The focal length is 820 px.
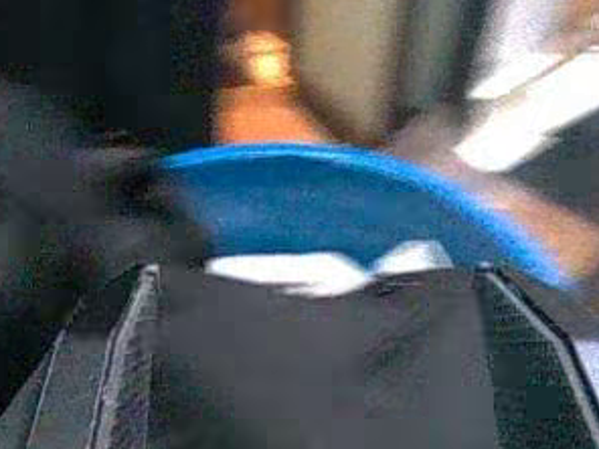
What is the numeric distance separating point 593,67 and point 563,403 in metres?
1.53

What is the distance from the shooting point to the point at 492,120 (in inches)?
52.51

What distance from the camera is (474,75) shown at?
48.58 inches

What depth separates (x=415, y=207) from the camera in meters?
0.52

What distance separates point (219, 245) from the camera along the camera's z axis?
0.56 m

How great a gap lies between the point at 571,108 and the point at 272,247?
38.84 inches

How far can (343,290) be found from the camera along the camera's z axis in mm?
540

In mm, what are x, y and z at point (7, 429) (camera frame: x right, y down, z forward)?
(-29, 20, 79)

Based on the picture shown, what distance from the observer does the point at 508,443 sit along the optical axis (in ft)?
0.34

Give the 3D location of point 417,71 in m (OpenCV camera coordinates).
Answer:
(0.172, -0.224, 1.202)

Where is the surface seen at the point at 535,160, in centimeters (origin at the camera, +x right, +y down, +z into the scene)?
(36.3, -10.0, 129.2)

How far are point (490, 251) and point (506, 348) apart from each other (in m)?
0.39

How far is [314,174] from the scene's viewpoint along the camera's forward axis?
53.3 centimetres

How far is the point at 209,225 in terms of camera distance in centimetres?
54.5

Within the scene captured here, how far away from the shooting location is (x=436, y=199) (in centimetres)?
50.4
